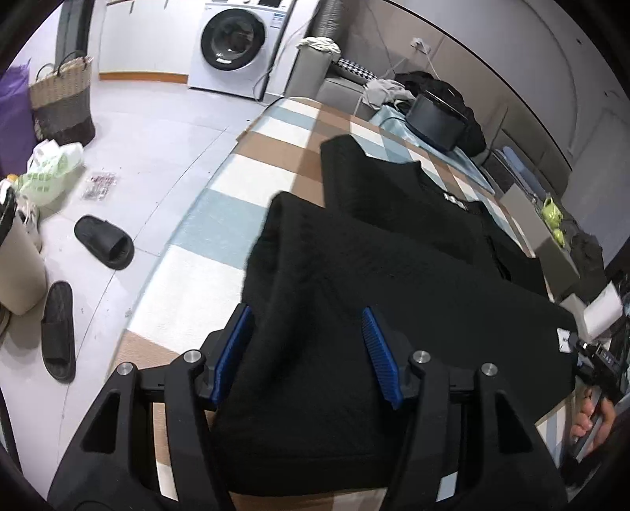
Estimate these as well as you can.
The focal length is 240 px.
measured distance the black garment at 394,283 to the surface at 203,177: 1.10 m
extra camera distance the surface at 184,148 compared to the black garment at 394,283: 0.95 m
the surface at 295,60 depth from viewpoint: 1.26 m
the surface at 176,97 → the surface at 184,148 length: 0.87 m
